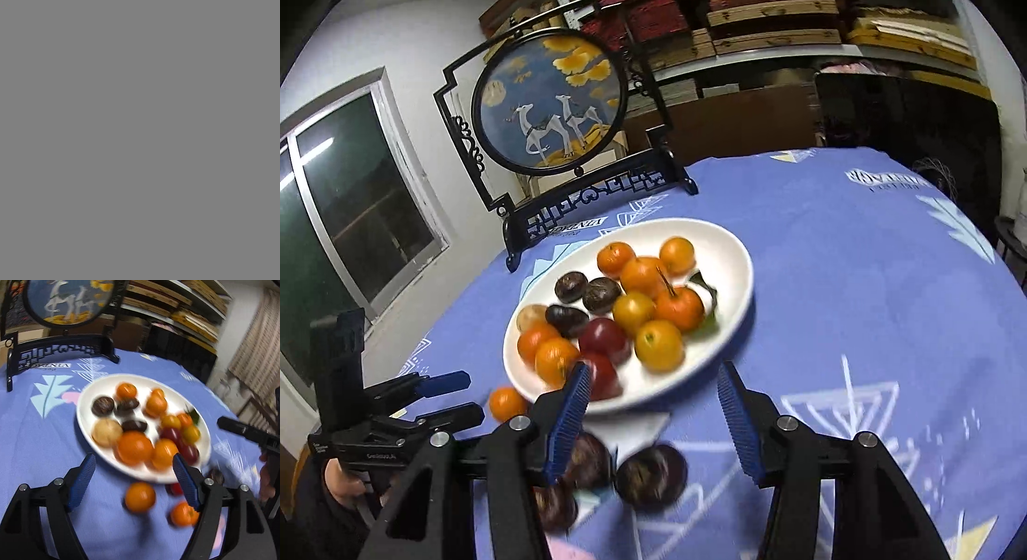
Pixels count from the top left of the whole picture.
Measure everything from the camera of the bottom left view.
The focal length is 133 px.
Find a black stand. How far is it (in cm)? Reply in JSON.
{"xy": [60, 351], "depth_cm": 32.9}
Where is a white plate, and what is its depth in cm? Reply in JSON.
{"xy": [84, 418], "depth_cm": 18.9}
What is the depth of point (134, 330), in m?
1.01
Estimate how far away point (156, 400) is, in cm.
24.9
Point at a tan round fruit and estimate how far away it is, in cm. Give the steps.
Location: (105, 435)
Edges: (93, 427), (118, 438)
Apparent span = √((118 − 93)² + (438 − 427)²) = 27 px
Real span ≈ 3.6 cm
Distance = focal length × real span / apparent span = 133 × 3.6 / 27 = 17.7 cm
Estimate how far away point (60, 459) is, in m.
0.15
